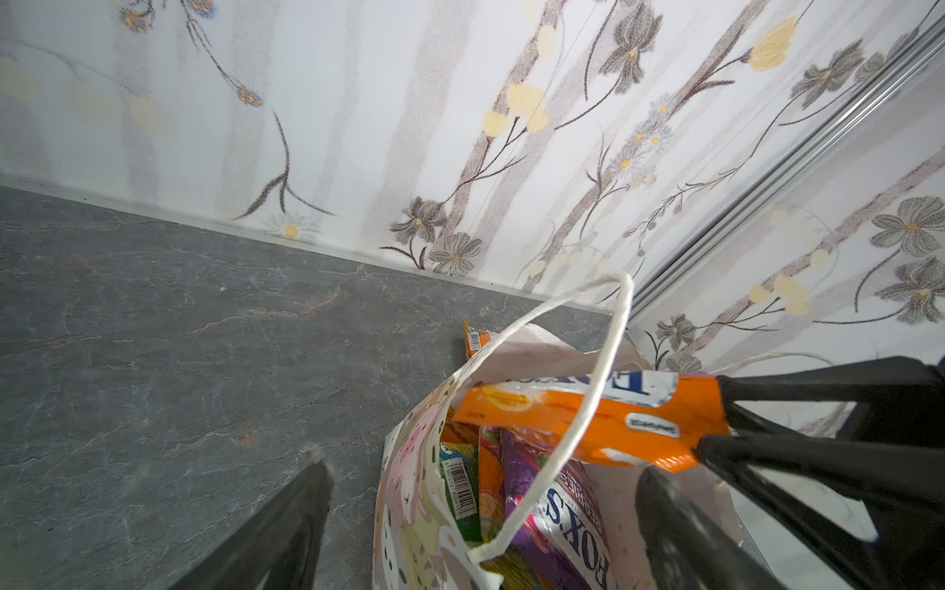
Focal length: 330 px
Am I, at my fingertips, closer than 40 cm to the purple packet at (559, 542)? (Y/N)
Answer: Y
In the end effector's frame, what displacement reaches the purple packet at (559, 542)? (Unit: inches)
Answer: right: 2.1 in, then down: 6.3 in, then forward: 2.8 in
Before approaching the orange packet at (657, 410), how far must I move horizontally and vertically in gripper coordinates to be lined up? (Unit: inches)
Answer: right: 3.4 in, then down: 1.3 in
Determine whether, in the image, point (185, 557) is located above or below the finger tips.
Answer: below
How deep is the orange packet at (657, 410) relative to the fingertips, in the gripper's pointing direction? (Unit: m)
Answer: 0.058 m
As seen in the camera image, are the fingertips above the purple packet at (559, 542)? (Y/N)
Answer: Y
